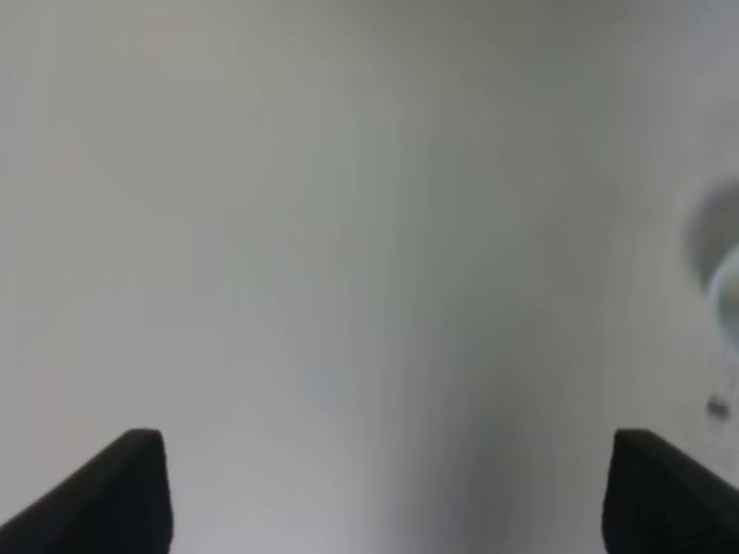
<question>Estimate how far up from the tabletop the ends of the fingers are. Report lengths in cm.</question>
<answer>23.7</answer>
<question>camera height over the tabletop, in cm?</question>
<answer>35.7</answer>
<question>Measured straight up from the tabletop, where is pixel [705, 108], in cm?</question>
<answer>0.0</answer>
